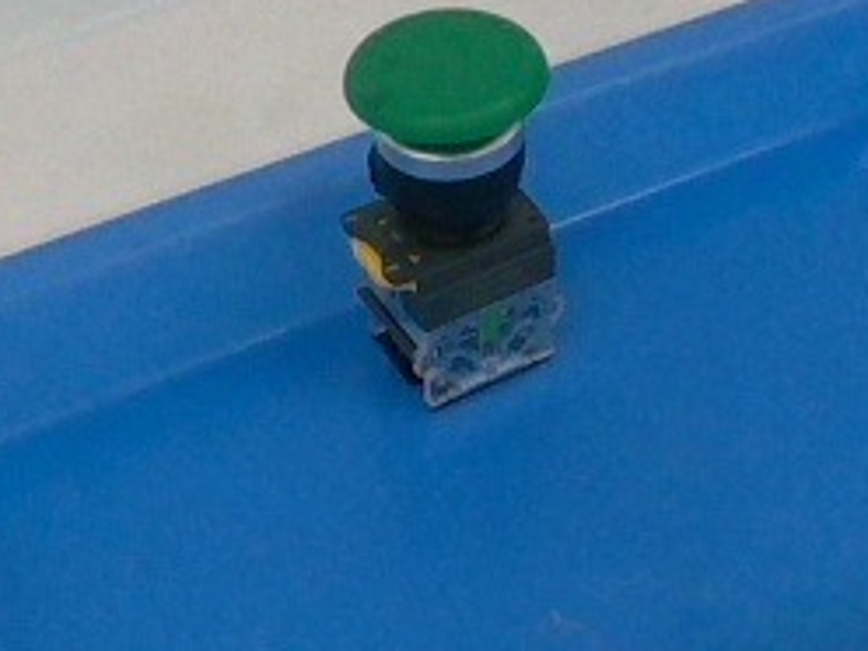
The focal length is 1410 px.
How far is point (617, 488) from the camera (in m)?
0.294
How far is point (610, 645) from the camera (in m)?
0.271
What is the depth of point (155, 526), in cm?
29.4
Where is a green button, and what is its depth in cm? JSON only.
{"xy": [442, 78], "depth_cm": 26.0}
